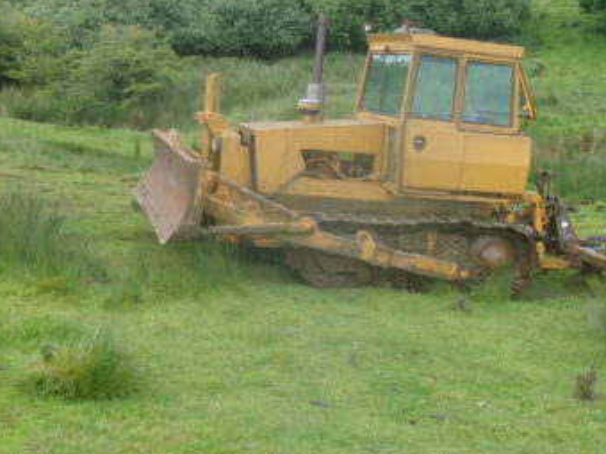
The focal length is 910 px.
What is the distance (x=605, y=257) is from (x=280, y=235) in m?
3.69

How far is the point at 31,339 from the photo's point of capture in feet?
21.6

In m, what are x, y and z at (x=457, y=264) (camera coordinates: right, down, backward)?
(1.66, 0.40, -9.82)

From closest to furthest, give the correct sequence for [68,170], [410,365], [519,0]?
[410,365], [68,170], [519,0]

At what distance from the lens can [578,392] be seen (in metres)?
6.72

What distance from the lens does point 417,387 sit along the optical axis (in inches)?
265

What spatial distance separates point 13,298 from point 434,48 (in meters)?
5.02

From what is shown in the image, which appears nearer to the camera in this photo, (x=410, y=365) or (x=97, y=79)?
(x=410, y=365)

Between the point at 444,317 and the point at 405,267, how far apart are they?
873 millimetres

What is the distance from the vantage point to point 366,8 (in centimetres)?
3448

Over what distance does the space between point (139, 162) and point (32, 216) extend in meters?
8.66

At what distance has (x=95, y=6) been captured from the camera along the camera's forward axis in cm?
2901

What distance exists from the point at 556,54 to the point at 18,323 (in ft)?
108

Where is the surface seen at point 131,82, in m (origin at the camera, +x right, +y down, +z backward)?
(-4.62, -3.87, -24.52)

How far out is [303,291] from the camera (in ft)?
30.5

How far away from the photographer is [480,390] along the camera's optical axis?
678cm

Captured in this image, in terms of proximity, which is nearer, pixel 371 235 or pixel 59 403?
pixel 59 403

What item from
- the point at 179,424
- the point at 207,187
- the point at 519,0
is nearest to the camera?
the point at 179,424

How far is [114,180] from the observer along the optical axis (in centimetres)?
1449

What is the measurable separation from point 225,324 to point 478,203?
3822 millimetres

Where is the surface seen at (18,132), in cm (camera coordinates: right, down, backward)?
(-582, -193, -1867)

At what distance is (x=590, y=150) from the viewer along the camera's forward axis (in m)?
19.9
